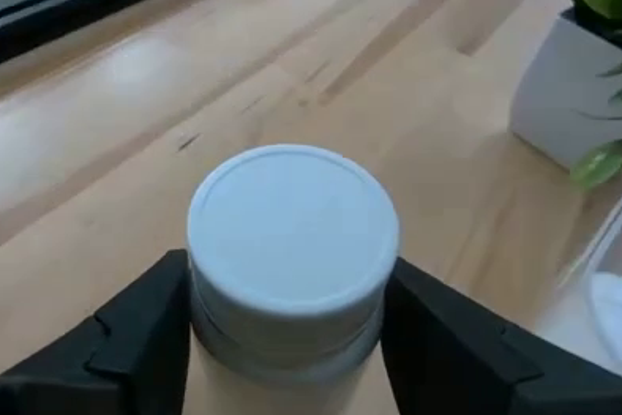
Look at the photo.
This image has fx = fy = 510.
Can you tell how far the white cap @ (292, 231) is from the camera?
About 0.086 m
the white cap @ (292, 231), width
About 0.034 m
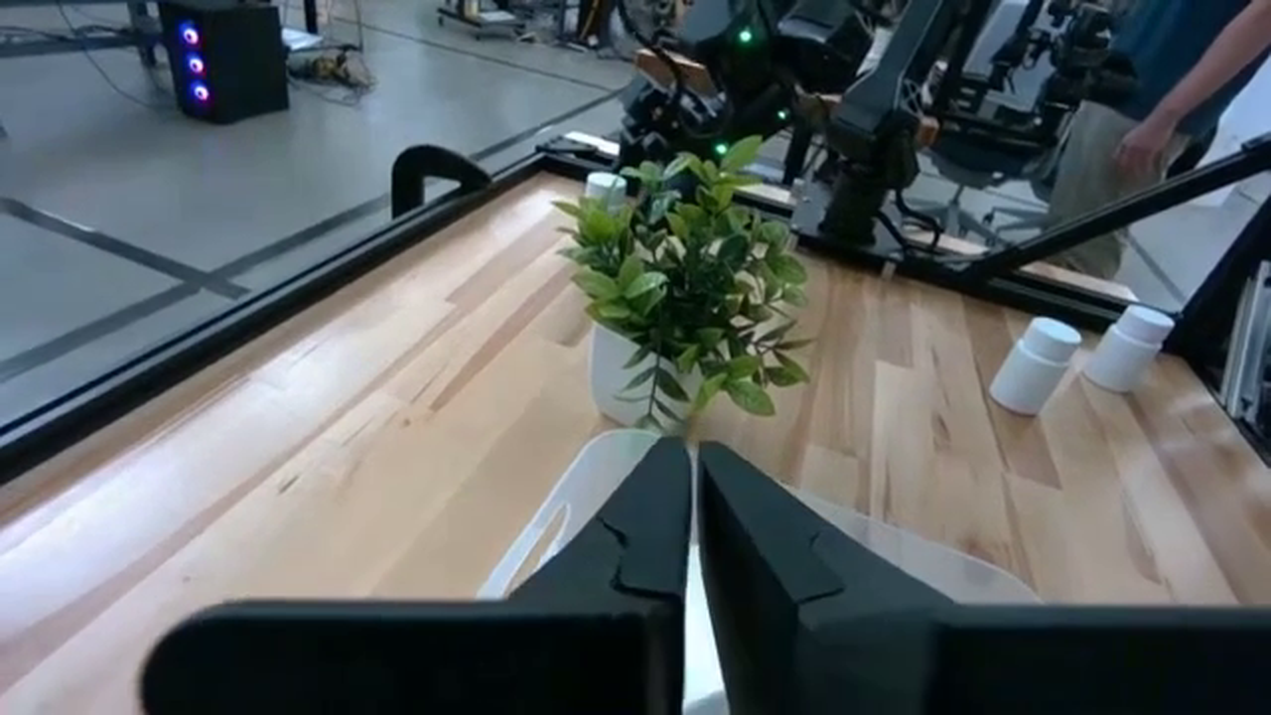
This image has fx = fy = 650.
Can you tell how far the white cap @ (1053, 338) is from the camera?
About 0.478 m
